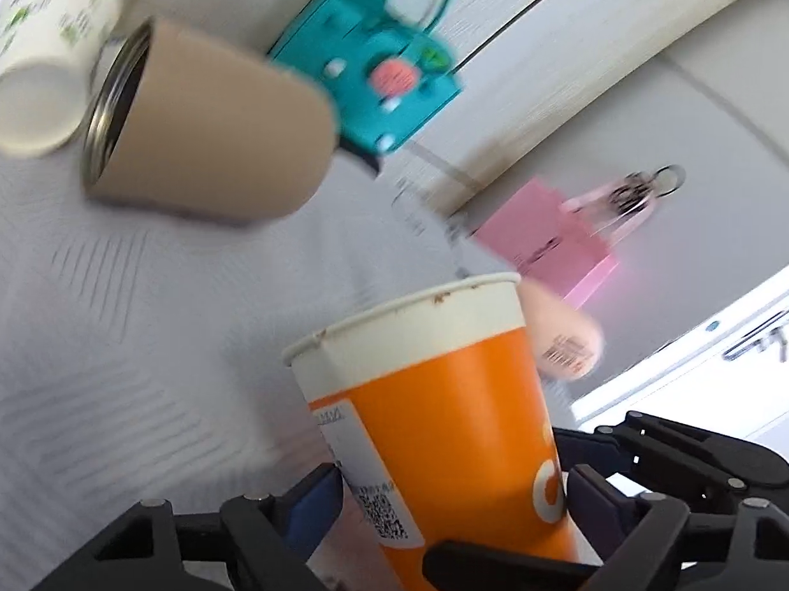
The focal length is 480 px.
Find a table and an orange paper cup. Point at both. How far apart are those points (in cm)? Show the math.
Table: at (63, 324), depth: about 11.7 cm
Orange paper cup: at (445, 439), depth: about 12.1 cm
Difference across the image: about 12.9 cm
Depth difference = 12.1 - 11.7 = 0.4 cm
Straight-line distance = sqrt(difference across the image^2 + depth difference^2) = sqrt(12.9^2 + 0.4^2) = 12.9 cm
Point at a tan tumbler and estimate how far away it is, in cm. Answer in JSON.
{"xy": [202, 146], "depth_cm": 14.2}
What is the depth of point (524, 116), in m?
1.035
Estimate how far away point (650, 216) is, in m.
0.898
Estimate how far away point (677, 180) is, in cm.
87.3
